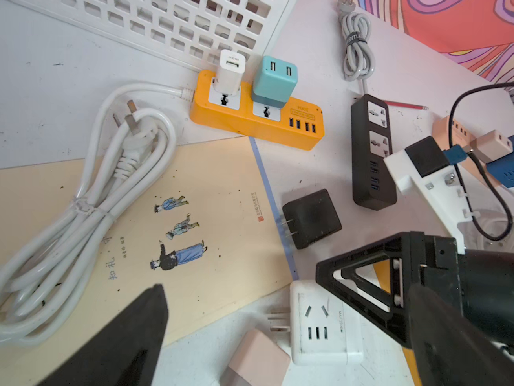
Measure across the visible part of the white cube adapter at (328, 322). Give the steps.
True size ≈ 6.2 cm
Opposite edges: (289, 323), (360, 322)
Size in the image = √((360 − 289)² + (323 − 322)²) = 71 px
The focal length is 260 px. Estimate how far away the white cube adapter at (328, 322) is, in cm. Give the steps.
Depth = focal length × true size / size in the image = 260 × 6.2 / 71 = 22.7 cm
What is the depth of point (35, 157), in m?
0.22
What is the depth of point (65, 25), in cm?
27.6
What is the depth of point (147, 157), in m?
0.24
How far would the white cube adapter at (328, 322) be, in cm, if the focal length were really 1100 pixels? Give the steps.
Depth = focal length × true size / size in the image = 1100 × 6.2 / 71 = 96.1 cm
